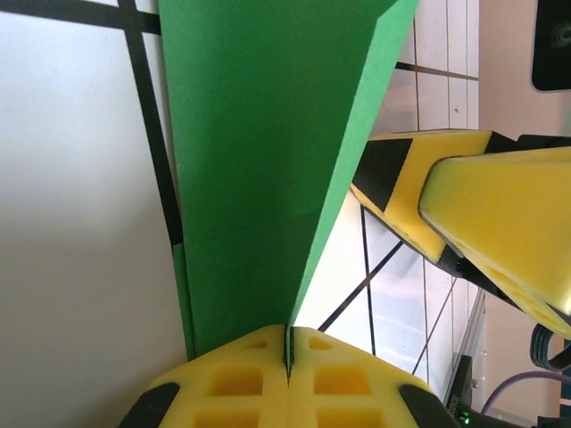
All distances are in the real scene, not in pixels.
Euclidean the spot at pixel [414, 277]–the spot at pixel [556, 37] = 15 centimeters.
the spot at pixel [128, 333] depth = 7 centimeters.
the spot at pixel [335, 322] distance from lens = 14 centimeters.
